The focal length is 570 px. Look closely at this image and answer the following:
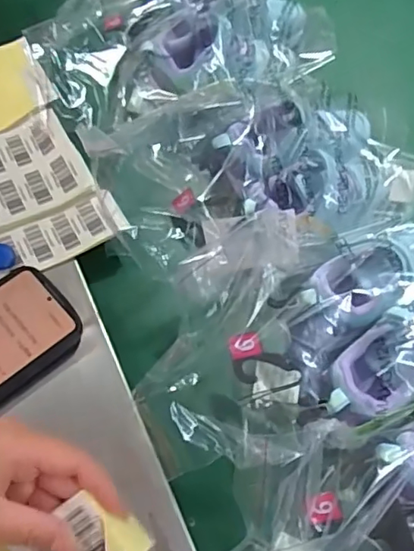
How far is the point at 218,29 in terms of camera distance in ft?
1.82

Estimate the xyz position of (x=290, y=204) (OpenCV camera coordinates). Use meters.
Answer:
(0.067, -0.057, 0.475)

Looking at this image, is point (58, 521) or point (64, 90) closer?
point (58, 521)

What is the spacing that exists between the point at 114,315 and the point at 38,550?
0.727 feet

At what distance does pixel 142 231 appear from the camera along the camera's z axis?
448mm

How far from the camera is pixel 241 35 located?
0.59 metres

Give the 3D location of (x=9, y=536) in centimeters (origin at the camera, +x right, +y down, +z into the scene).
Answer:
(-10.7, 14.2, 29.1)

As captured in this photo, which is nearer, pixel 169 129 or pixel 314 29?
pixel 169 129

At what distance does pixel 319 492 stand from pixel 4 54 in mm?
502

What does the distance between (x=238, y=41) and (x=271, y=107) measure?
0.10 meters

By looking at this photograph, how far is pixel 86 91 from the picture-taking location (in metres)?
0.55

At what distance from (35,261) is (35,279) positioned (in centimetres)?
2.4

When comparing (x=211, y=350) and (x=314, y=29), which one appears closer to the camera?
(x=211, y=350)

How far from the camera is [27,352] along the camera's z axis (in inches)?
16.46

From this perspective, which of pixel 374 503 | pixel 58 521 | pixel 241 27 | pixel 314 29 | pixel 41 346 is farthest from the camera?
pixel 314 29

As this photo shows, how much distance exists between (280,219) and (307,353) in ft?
0.43

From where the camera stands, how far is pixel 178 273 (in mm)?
443

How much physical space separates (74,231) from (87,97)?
0.15 meters

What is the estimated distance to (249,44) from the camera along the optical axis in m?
0.59

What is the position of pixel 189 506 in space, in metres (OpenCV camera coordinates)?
(-0.013, 0.172, 0.407)

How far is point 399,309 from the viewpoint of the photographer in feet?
1.38

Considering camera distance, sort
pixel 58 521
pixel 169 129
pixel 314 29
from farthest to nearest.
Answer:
pixel 314 29
pixel 169 129
pixel 58 521

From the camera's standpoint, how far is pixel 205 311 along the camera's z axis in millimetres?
460
